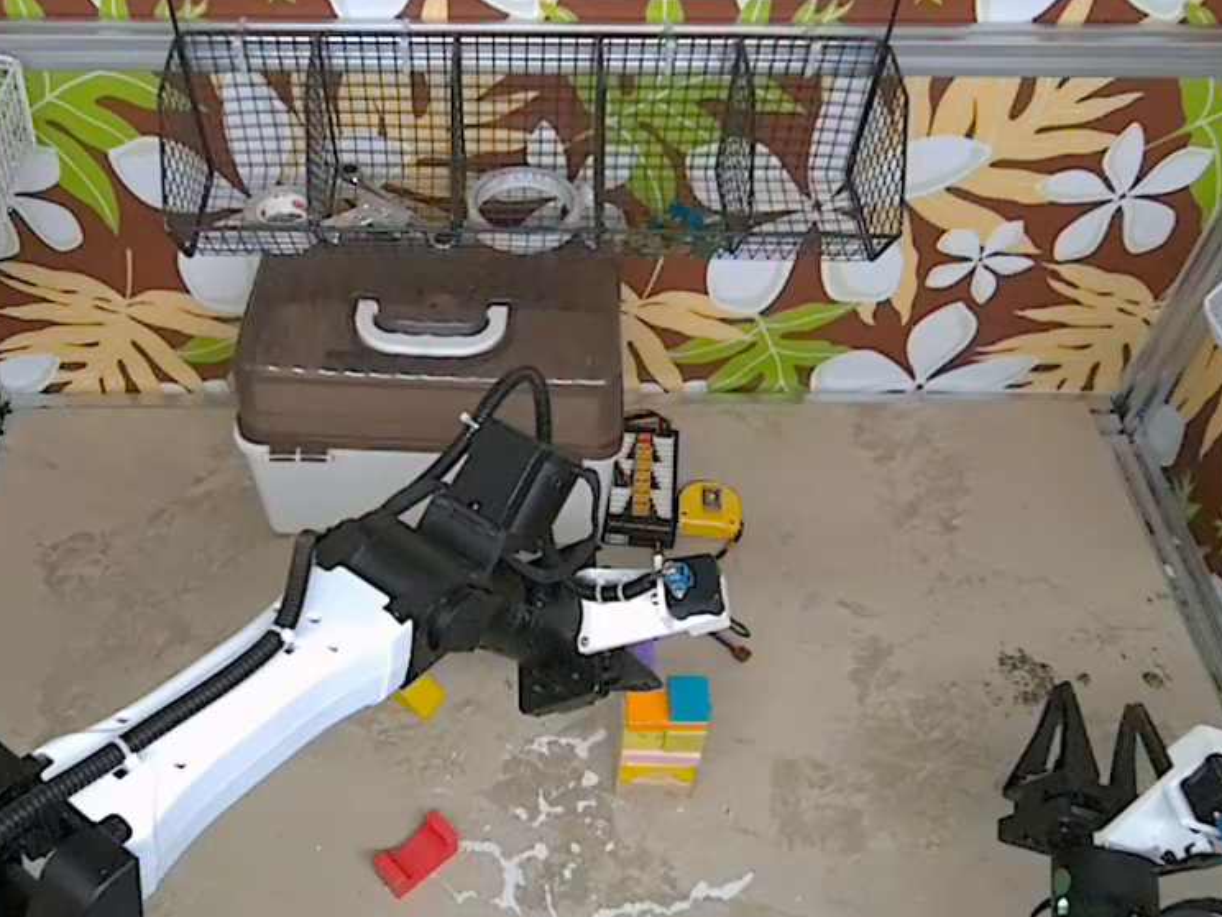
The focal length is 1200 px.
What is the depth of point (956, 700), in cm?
101.7
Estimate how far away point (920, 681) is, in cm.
102.3
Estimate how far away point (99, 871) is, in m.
0.444
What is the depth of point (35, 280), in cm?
115.1
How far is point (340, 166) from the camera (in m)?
1.015
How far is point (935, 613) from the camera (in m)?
1.074
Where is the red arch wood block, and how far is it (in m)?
(404, 870), 0.898 m
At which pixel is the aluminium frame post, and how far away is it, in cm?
(1168, 344), 119.4 cm
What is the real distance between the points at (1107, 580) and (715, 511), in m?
0.361
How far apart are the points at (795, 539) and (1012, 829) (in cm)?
43.2
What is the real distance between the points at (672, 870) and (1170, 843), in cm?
36.2
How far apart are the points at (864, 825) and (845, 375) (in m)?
0.497
